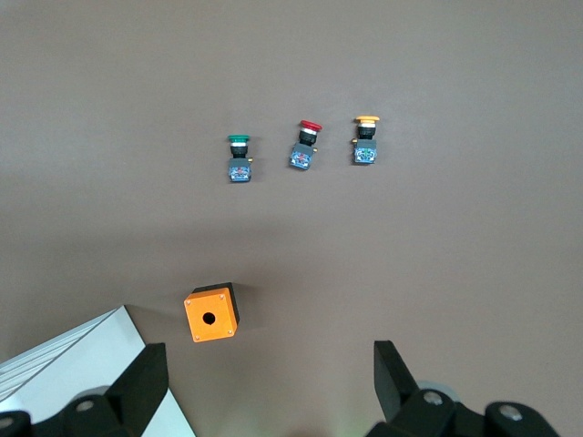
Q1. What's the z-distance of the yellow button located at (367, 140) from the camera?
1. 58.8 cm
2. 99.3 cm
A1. 1

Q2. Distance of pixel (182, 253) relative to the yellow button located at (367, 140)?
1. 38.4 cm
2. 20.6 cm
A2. 1

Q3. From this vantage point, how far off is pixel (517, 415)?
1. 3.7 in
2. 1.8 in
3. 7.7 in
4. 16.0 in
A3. 1

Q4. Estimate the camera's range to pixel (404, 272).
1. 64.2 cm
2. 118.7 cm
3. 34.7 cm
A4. 1

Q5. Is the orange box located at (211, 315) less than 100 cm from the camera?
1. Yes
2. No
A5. 1

